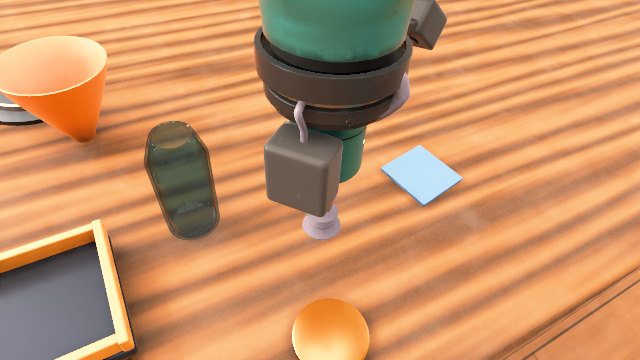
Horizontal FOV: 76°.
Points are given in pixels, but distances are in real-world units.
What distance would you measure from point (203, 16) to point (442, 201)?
51.9 centimetres

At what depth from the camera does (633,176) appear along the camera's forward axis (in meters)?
0.510

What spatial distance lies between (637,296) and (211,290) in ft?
4.659

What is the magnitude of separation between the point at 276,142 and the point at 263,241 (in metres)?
0.245

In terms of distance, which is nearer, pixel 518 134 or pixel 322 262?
pixel 322 262

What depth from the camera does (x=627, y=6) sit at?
33.52 inches

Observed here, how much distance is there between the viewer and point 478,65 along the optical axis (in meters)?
0.659

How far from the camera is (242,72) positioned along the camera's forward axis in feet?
1.978

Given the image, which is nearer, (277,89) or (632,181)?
(277,89)

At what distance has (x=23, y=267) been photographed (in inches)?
14.08

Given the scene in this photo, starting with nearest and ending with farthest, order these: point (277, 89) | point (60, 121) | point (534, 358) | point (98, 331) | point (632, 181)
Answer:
point (277, 89) < point (98, 331) < point (60, 121) < point (632, 181) < point (534, 358)

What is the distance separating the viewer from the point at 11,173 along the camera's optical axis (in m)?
0.448

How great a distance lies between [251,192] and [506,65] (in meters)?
0.480

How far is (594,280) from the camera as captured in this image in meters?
0.406

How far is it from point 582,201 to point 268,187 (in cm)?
43.4

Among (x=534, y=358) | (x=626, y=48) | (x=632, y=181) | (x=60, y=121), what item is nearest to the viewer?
(x=60, y=121)

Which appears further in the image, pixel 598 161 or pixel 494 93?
pixel 494 93

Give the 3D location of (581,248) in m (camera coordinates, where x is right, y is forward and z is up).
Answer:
(0.277, 0.431, -0.072)

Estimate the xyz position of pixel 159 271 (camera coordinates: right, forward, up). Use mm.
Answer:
(-150, 382, -86)

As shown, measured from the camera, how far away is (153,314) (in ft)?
1.162

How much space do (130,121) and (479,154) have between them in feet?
1.459

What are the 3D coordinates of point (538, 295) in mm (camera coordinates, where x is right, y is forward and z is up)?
(210, 391, -111)

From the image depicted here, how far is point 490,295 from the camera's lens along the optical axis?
1.272 ft
